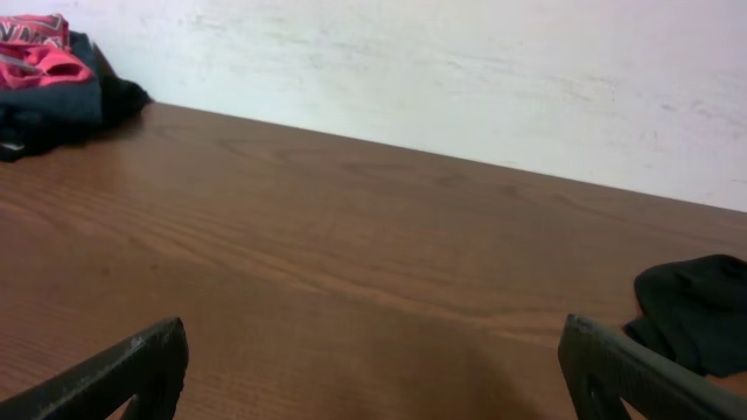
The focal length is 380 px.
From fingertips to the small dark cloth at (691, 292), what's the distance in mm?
403

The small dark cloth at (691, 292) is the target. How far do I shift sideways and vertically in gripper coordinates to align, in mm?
right: 303, down: 149

